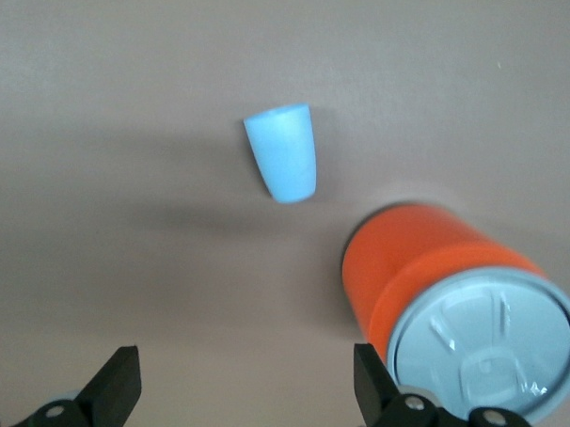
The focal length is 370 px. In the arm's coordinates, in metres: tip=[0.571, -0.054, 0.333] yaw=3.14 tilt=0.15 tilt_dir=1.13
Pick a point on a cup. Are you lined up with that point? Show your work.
Cup: at (282, 152)
Going straight down, the gripper lands at: (276, 200)
Error right in the image ≈ 0.011 m
Error up in the image ≈ 0.069 m
Image right, in the arm's axes = (cos(yaw), sin(yaw)) = (cos(3.14), sin(3.14)) = (-1.000, 0.002)
Image up, in the arm's axes = (-sin(yaw), cos(yaw)) = (-0.002, -1.000)
Move = error right * image right + error up * image up = 0.011 * (-1.000, 0.002) + 0.069 * (-0.002, -1.000) = (-0.011, -0.069) m
New position = tip + move = (0.571, -0.054) + (-0.011, -0.069) = (0.560, -0.123) m
Length of the move = sqrt((-0.011)^2 + (-0.069)^2) = 0.070 m
Lined up (within 0.02 m)? 0.070 >= 0.02, so no
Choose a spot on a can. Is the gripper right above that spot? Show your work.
Can: at (438, 292)
Going straight down, the gripper lands at: (276, 200)
Error right in the image ≈ 0.140 m
Error up in the image ≈ -0.035 m
Image right, in the arm's axes = (cos(yaw), sin(yaw)) = (cos(3.14), sin(3.14)) = (-1.000, 0.002)
Image up, in the arm's axes = (-sin(yaw), cos(yaw)) = (-0.002, -1.000)
Move = error right * image right + error up * image up = 0.140 * (-1.000, 0.002) + (-0.035) * (-0.002, -1.000) = (-0.140, 0.035) m
New position = tip + move = (0.571, -0.054) + (-0.140, 0.035) = (0.431, -0.019) m
Length of the move = sqrt((-0.140)^2 + 0.035^2) = 0.144 m
Lined up (within 0.02 m)? 0.144 >= 0.02, so no
